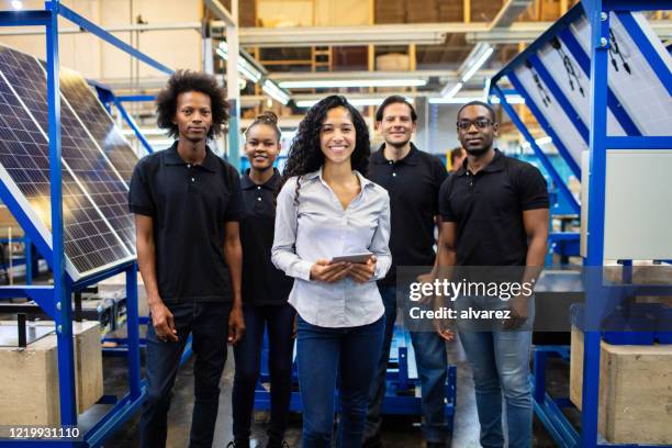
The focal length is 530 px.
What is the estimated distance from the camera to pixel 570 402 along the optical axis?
3.33 meters

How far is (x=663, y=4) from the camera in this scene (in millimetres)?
2281

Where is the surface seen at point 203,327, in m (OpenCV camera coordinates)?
(-0.58, 0.46, 2.36)

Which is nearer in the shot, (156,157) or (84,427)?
(156,157)

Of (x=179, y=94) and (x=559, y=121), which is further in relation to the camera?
(x=559, y=121)

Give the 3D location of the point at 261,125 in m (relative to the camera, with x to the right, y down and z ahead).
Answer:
(-0.37, -0.49, 2.69)

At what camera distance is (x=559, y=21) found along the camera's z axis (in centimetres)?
281

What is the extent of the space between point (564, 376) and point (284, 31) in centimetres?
469

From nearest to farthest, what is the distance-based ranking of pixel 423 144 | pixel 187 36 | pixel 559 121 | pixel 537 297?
pixel 537 297
pixel 559 121
pixel 187 36
pixel 423 144

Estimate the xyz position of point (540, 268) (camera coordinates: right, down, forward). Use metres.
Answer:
(0.91, 0.20, 2.37)

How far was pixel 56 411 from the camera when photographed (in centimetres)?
257

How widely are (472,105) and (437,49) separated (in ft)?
27.5

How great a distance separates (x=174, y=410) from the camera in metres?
3.68

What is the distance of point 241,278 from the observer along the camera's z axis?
8.25ft

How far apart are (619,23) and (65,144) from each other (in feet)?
10.1

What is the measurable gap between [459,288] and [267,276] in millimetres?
919

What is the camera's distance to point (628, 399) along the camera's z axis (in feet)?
8.11

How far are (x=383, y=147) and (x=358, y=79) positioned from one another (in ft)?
14.8

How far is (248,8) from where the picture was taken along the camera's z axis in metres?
7.59

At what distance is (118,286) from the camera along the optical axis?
4277 mm

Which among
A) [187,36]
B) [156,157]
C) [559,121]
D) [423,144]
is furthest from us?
[423,144]

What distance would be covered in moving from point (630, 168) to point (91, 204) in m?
2.82

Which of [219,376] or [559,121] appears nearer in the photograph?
[219,376]
